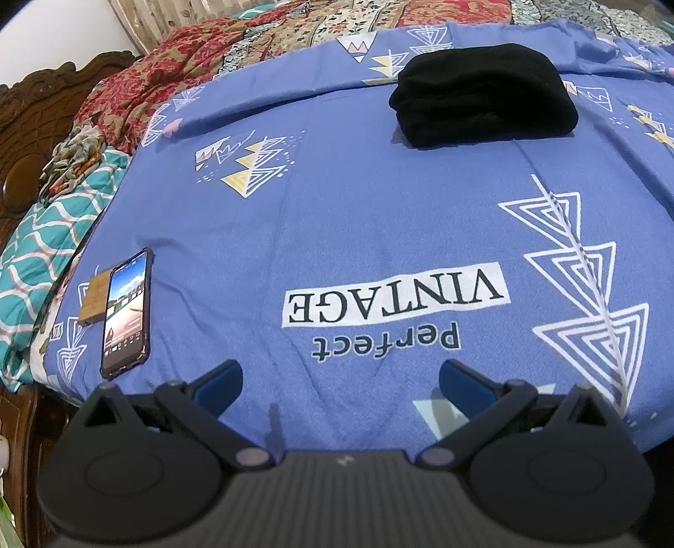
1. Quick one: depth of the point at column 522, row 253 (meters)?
0.202
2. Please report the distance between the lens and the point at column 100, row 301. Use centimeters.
32.2
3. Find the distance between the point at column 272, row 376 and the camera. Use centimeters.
20.6
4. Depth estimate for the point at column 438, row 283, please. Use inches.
8.3
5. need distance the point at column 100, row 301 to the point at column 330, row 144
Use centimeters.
36.3
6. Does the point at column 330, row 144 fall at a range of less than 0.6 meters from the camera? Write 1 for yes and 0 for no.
1
